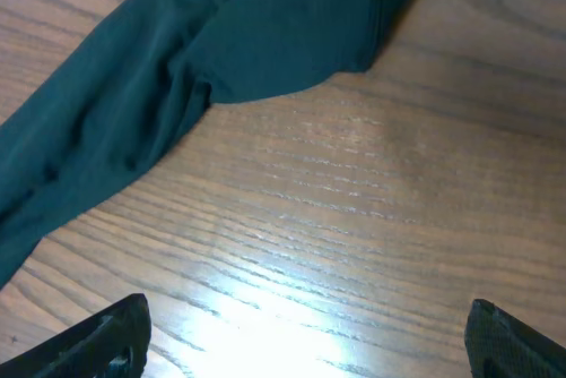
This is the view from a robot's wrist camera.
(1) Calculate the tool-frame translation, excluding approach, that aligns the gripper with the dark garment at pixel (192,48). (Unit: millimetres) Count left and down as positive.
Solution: [69, -59]
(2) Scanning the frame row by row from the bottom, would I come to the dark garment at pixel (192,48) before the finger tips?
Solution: no
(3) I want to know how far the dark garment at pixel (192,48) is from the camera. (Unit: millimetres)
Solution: 213
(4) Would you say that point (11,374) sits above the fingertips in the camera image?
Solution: no
